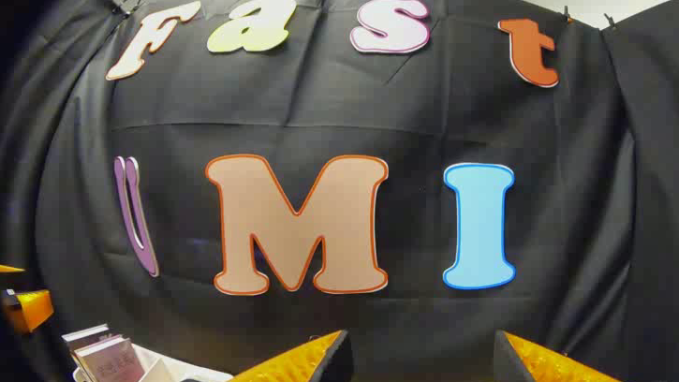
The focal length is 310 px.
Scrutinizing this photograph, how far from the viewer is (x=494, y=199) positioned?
0.516m

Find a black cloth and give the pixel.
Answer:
(677, 238)

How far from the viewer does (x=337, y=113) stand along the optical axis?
0.553 meters

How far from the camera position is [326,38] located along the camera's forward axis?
0.576 metres

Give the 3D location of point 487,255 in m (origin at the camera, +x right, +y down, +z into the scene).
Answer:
(0.273, 0.138, 0.495)

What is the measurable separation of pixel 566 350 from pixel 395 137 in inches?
25.81

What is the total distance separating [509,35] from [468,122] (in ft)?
1.078

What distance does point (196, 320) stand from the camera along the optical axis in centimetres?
58.0

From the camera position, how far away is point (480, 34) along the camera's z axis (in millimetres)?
560

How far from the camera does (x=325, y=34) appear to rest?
0.578m

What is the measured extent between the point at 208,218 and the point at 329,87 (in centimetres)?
37.0

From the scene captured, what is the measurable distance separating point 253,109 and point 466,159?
1.445ft

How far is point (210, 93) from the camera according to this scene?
1.843ft

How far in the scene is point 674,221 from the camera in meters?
0.315

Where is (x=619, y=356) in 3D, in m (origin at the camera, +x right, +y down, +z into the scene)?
(0.615, 0.454, 0.353)
